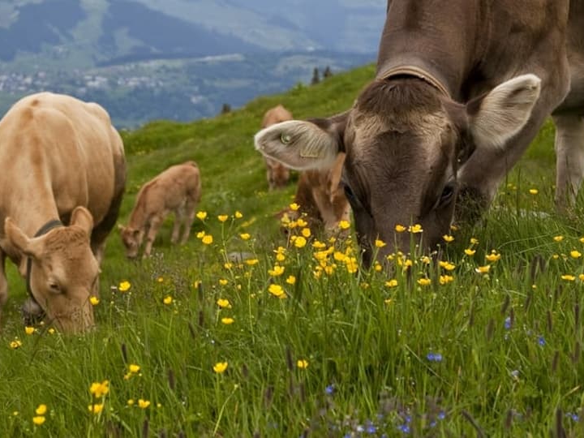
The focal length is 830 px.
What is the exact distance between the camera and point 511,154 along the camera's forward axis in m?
6.60

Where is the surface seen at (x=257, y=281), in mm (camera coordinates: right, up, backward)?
(-176, -322, -4221)

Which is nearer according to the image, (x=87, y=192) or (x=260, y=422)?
(x=260, y=422)

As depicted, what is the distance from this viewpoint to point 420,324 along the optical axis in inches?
125

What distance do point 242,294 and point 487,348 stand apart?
1.39 m

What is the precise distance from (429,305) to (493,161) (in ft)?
10.8

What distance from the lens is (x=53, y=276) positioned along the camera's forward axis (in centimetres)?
800

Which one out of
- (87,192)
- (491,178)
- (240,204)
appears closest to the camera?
(491,178)

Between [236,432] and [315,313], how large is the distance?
0.81m

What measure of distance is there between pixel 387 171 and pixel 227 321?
228 centimetres

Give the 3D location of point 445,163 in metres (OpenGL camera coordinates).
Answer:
(0.99, 0.36, -5.32)

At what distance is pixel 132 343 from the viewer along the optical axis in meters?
3.60

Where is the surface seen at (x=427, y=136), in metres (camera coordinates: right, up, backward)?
(0.86, 0.52, -5.25)

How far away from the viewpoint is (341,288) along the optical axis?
11.8 feet

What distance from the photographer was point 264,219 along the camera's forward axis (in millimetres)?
18665

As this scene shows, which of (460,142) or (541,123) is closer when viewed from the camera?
(460,142)

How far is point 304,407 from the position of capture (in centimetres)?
268

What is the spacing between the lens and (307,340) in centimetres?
325

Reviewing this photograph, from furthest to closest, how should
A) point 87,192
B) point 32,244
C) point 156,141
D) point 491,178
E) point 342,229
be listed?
point 156,141, point 87,192, point 32,244, point 491,178, point 342,229

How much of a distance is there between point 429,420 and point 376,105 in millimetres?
3241

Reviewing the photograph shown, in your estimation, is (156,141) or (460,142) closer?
(460,142)

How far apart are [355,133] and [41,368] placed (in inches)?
105

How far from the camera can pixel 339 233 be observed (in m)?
5.49
